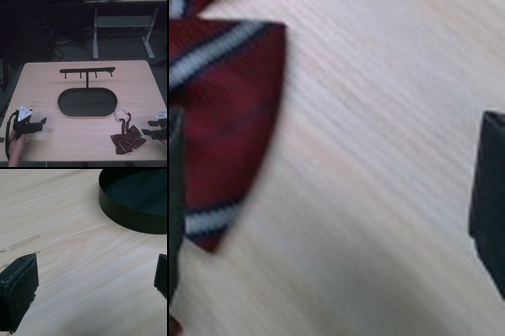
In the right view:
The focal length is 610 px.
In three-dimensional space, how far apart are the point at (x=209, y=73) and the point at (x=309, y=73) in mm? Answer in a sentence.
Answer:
The distance of the point at (x=209, y=73) from the point at (x=309, y=73) is about 26mm.
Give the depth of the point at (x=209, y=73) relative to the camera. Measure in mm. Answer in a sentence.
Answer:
In this image, the depth of the point at (x=209, y=73) is roughly 140mm.
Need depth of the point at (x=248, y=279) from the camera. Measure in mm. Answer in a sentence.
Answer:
Judging by eye, the point at (x=248, y=279) is 138mm from the camera.
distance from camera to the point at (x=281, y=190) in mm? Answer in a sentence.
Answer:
In camera coordinates, the point at (x=281, y=190) has a depth of 144mm.
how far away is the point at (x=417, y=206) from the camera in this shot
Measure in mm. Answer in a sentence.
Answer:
Looking through the camera, the point at (x=417, y=206) is about 144mm away.
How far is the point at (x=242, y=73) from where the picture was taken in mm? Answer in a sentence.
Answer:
The point at (x=242, y=73) sits 143mm from the camera.
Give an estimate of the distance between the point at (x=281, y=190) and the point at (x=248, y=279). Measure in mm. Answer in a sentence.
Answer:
The direct distance between the point at (x=281, y=190) and the point at (x=248, y=279) works out to 22mm.
